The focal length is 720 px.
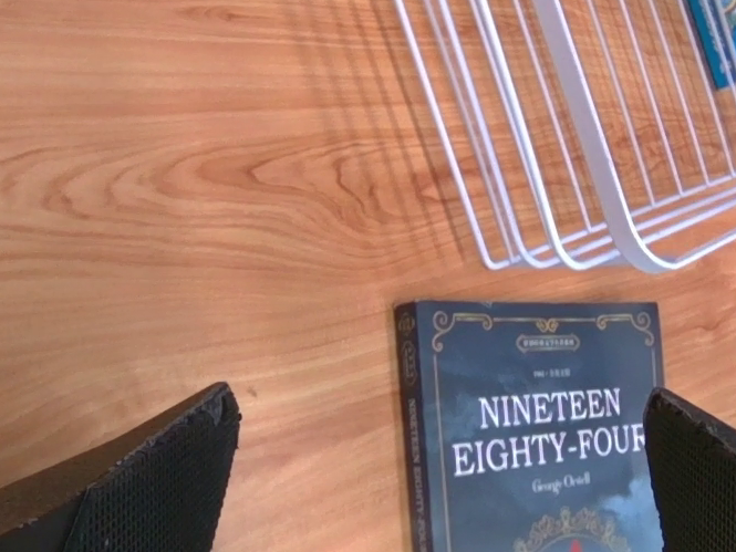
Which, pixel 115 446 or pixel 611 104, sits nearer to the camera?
pixel 115 446

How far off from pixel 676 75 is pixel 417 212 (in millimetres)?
245

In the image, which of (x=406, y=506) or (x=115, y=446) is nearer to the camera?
(x=115, y=446)

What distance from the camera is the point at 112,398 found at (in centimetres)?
26.0

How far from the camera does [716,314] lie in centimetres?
44.1

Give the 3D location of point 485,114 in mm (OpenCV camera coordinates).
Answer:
(62, -84, 374)

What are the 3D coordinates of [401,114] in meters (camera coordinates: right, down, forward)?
(0.017, -0.076, 0.346)

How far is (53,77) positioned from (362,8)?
0.14 m

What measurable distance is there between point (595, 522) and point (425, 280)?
143 mm

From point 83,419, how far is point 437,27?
248 mm

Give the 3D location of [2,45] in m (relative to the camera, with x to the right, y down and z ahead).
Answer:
(-0.126, -0.080, 0.267)

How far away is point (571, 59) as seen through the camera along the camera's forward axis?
0.803 ft

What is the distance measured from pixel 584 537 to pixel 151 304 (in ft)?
0.72

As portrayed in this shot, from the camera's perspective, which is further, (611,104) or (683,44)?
(683,44)

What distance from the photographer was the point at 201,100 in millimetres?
299

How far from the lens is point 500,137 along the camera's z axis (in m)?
0.38

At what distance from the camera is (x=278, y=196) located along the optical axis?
1.006ft

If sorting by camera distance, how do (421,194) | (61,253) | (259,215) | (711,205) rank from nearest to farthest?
(61,253) < (259,215) < (421,194) < (711,205)

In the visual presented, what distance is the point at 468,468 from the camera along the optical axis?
0.30m

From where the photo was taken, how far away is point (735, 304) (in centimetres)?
45.3

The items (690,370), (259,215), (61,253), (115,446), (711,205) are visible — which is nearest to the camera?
(115,446)

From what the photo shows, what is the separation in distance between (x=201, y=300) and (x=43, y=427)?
0.07 metres

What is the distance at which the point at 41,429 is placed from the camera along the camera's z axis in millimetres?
247
